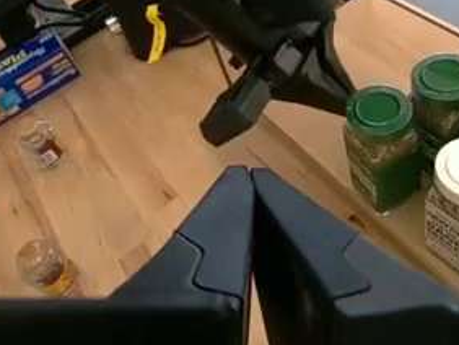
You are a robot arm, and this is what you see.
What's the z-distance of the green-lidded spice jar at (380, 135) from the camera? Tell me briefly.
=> Close to 0.354 m.
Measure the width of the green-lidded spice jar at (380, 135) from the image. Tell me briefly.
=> Maybe 0.052 m.
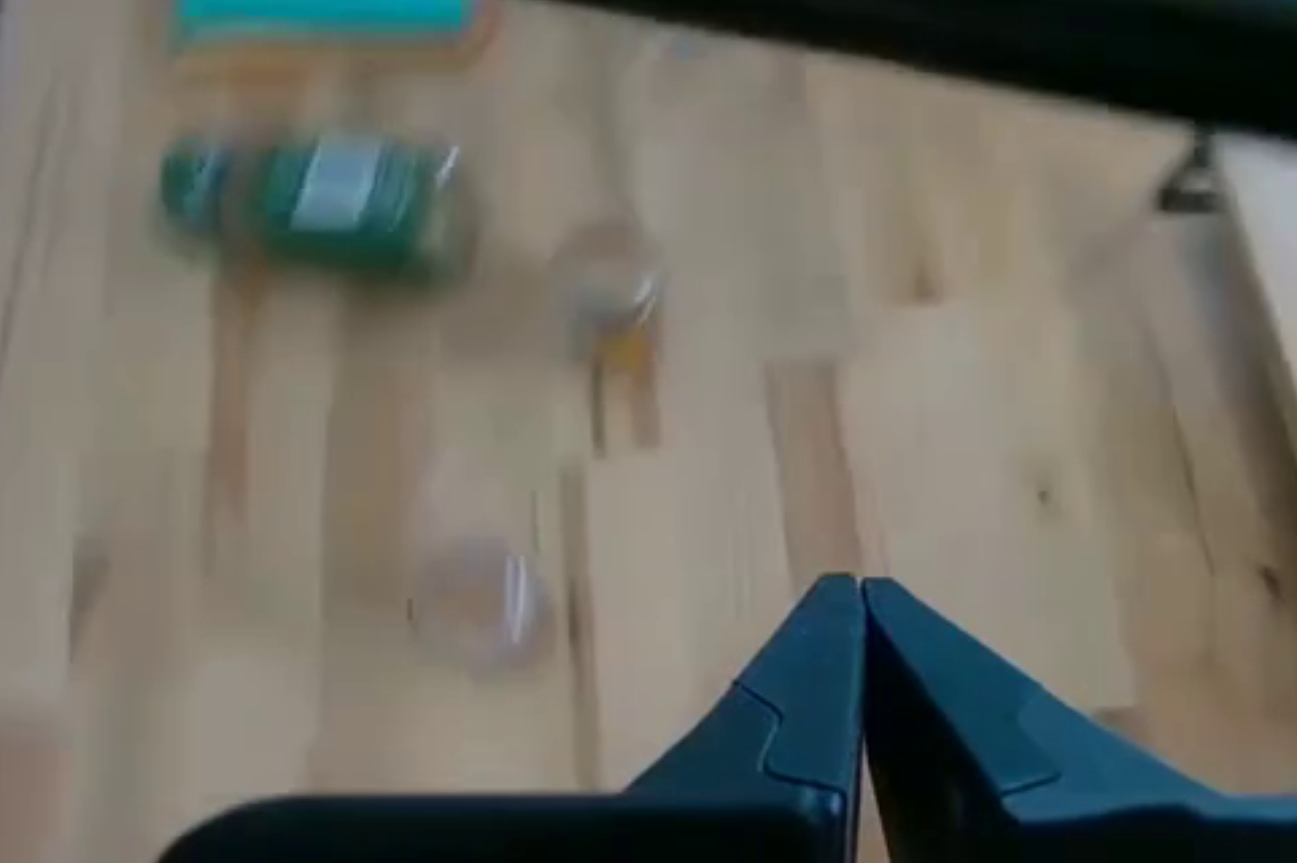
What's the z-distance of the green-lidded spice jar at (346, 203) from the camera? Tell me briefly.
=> Close to 0.326 m.
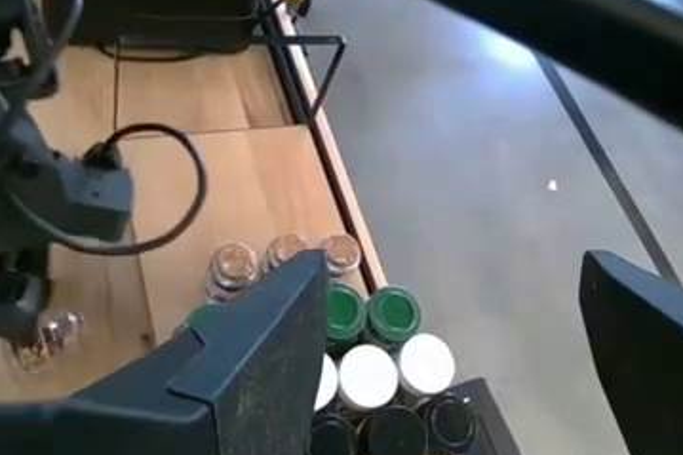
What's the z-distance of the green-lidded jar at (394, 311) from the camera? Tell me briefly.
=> Close to 0.480 m.
